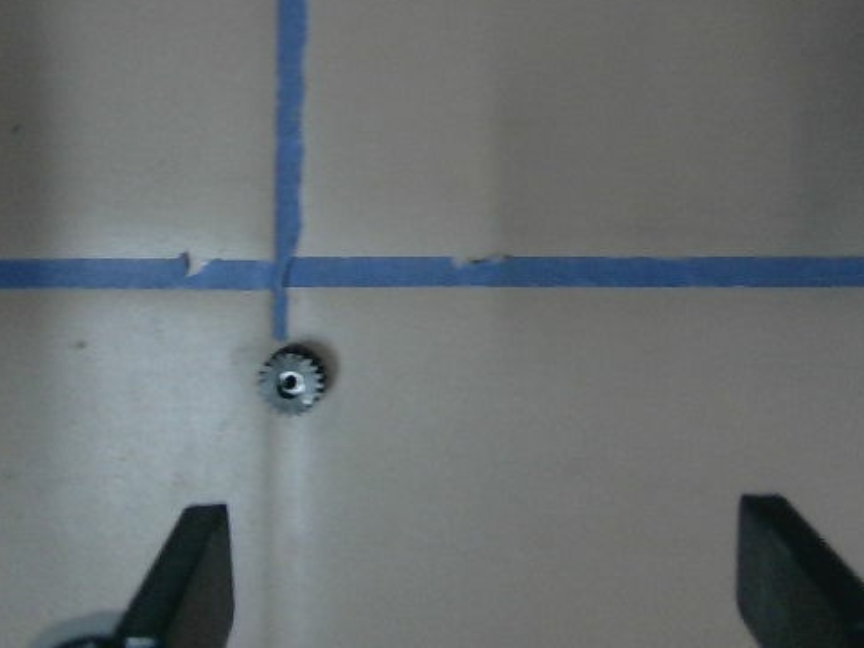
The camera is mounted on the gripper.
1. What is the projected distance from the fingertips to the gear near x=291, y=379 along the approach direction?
Looks like 118 mm.
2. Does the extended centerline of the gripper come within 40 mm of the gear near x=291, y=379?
No.
